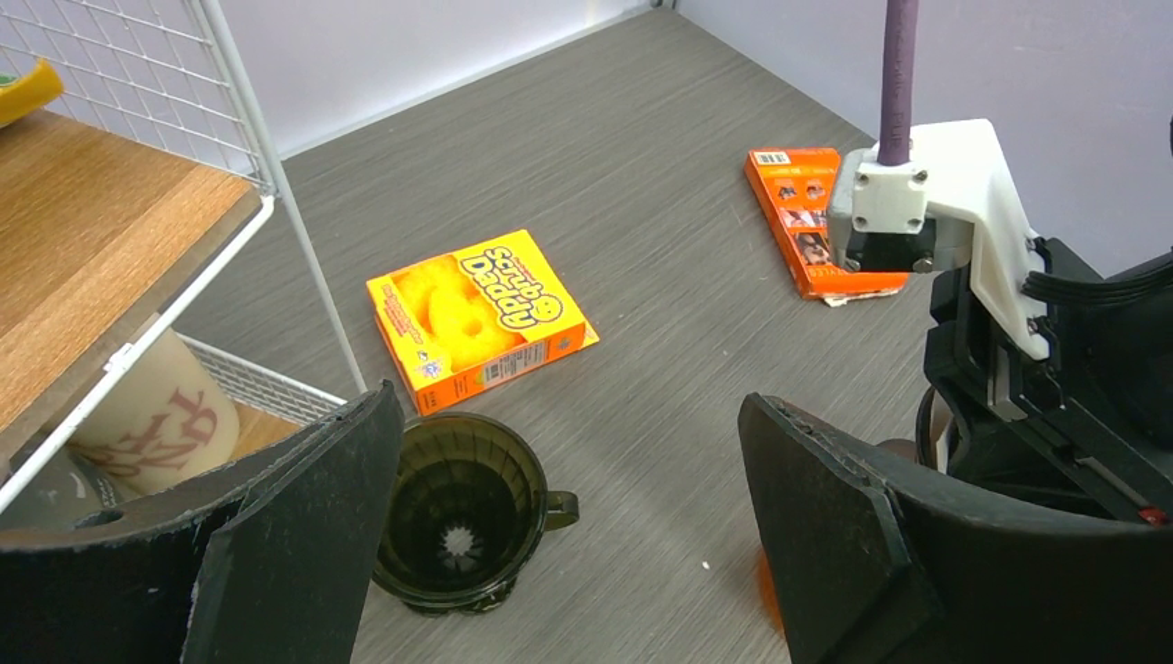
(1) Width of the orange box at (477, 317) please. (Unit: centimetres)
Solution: 13.5
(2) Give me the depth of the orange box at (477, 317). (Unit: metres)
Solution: 0.440
